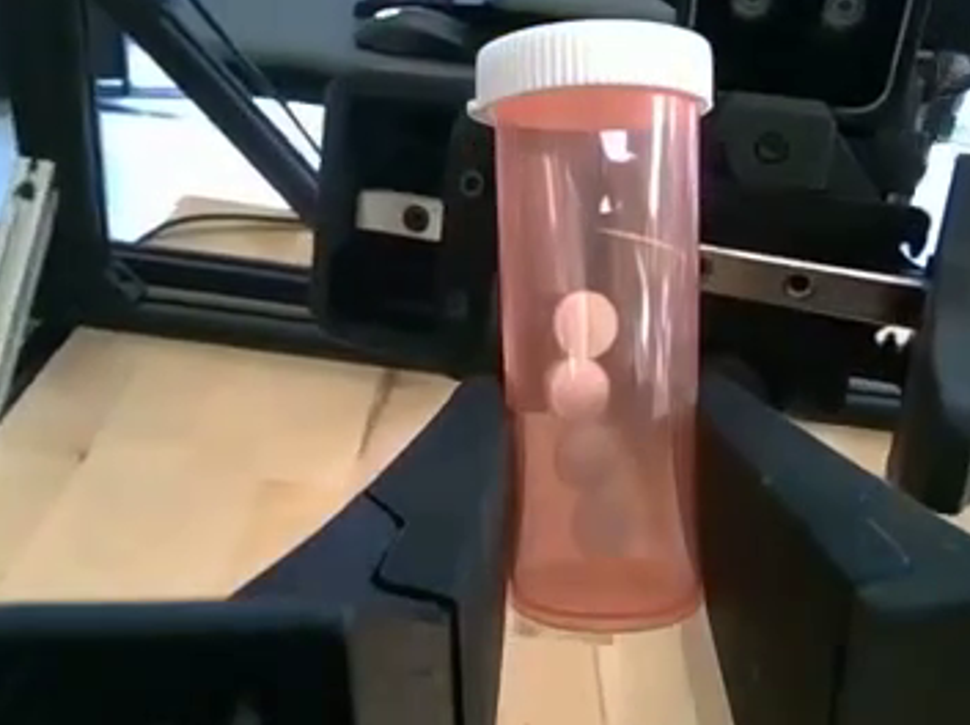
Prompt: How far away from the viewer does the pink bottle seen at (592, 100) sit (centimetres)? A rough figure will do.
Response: I'd estimate 9 centimetres.

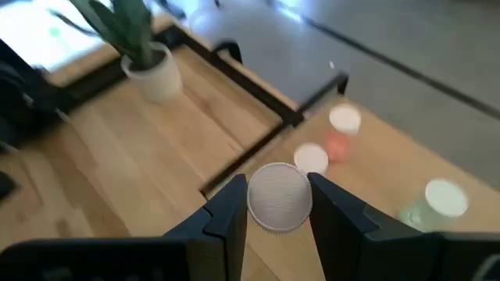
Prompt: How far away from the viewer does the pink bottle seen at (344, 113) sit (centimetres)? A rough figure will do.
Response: I'd estimate 22 centimetres.

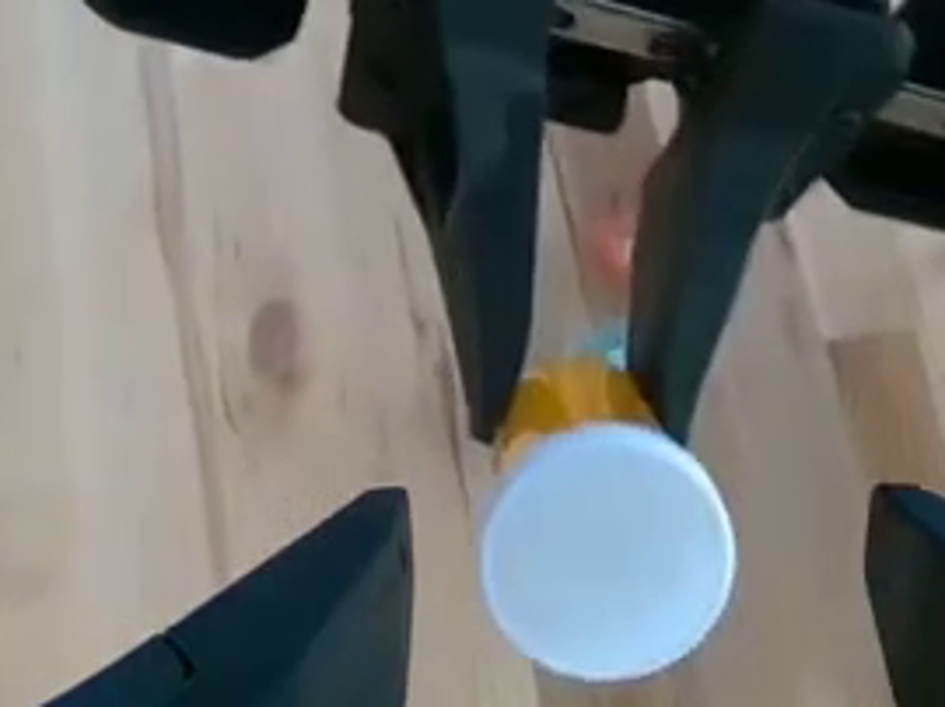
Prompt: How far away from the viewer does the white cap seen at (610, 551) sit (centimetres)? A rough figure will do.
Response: I'd estimate 12 centimetres.

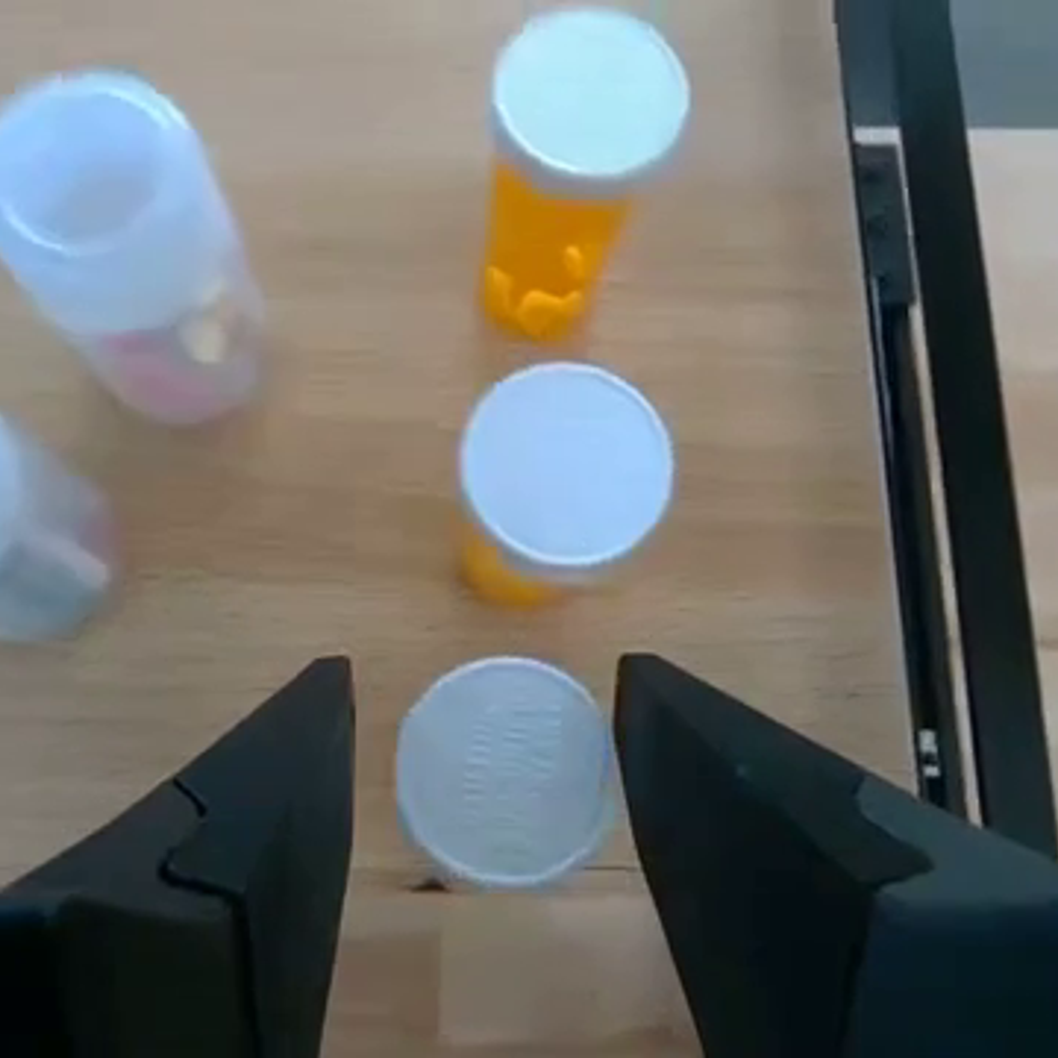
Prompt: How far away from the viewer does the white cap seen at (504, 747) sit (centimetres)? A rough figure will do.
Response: I'd estimate 10 centimetres.

